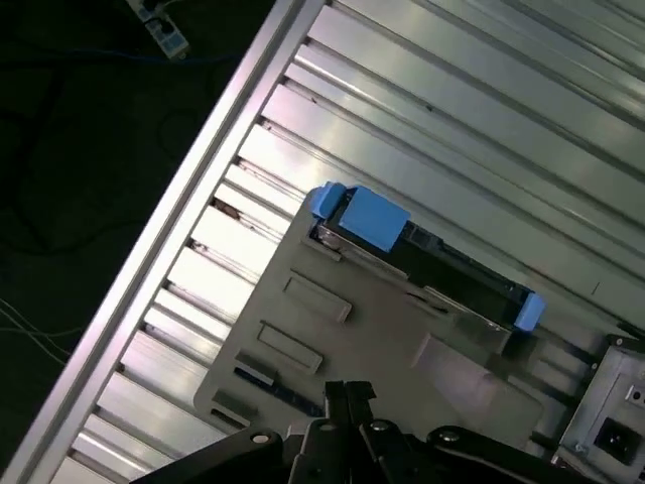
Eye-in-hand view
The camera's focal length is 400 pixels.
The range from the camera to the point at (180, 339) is 33.4 centimeters.
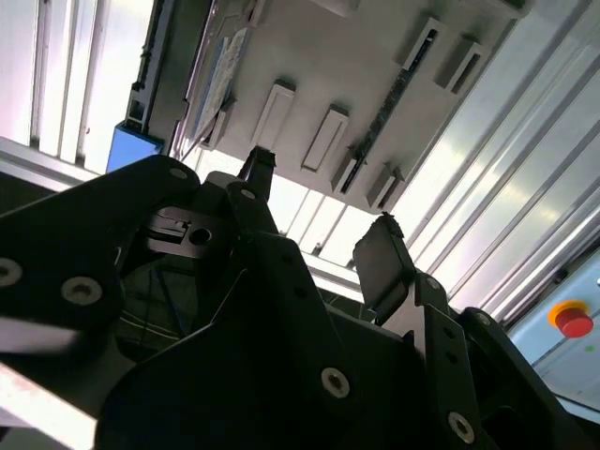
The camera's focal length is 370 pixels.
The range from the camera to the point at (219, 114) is 26.9 centimeters.
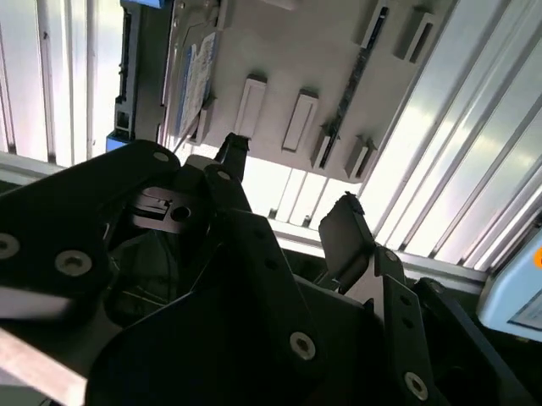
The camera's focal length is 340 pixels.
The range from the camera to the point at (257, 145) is 32.4 centimeters.
